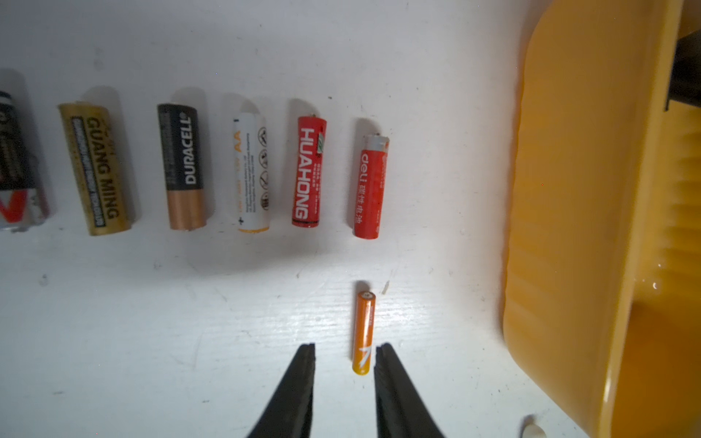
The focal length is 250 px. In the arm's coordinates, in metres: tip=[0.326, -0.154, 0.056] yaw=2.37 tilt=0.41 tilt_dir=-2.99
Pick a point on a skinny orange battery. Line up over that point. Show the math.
Skinny orange battery: pixel (363, 334)
Spot straight below the gripper: (328, 301)
Offset right in the image ≈ 0.017 m
Offset up in the image ≈ -0.016 m
Image right, in the arm's axes = (cos(yaw), sin(yaw)) = (cos(2.37), sin(2.37)) = (-0.717, 0.697)
Image up, in the arm's axes = (-sin(yaw), cos(yaw)) = (-0.697, -0.717)
Move = offset right · image right + offset up · image up = 0.017 · (-0.717, 0.697) + (-0.016) · (-0.697, -0.717) = (-0.001, 0.023) m
New position = tip + move = (0.326, -0.154) + (-0.001, 0.023) = (0.325, -0.131) m
Length of the move = √((-0.001)² + 0.023²) = 0.023 m
Lined up before the move (within 0.02 m)? 0.023 ≥ 0.02, so no
